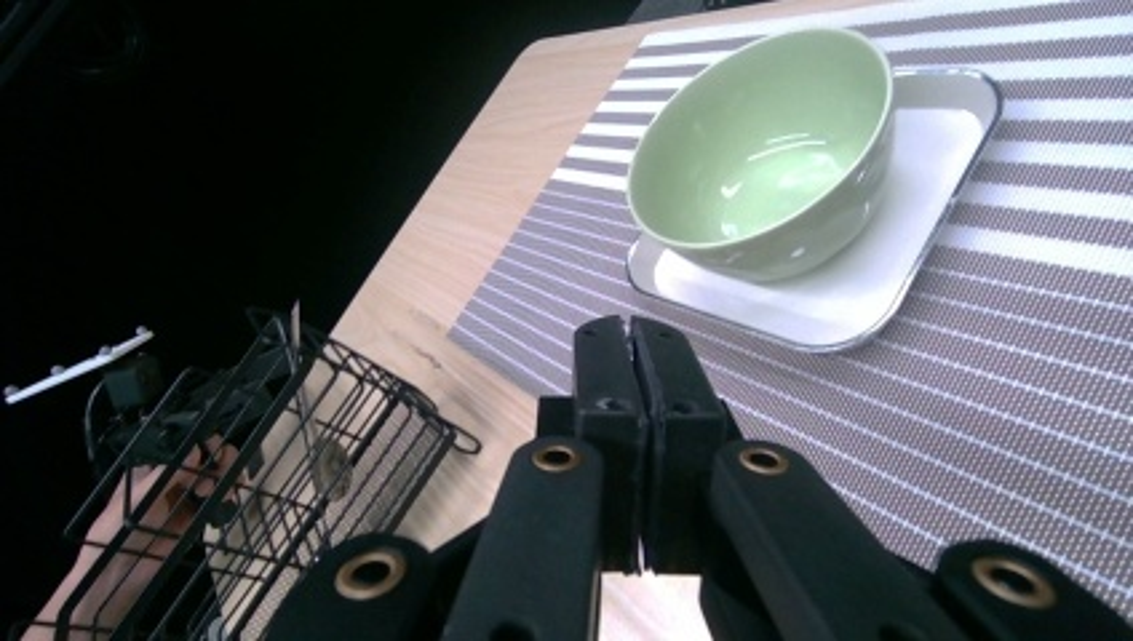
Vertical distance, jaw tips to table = 16 cm
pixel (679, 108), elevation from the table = 6 cm
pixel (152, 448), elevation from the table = 11 cm
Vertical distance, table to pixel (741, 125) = 4 cm
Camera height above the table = 24 cm
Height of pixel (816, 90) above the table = 4 cm
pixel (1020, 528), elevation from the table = 0 cm
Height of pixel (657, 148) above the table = 6 cm
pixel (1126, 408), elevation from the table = 0 cm
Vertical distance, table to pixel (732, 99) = 5 cm
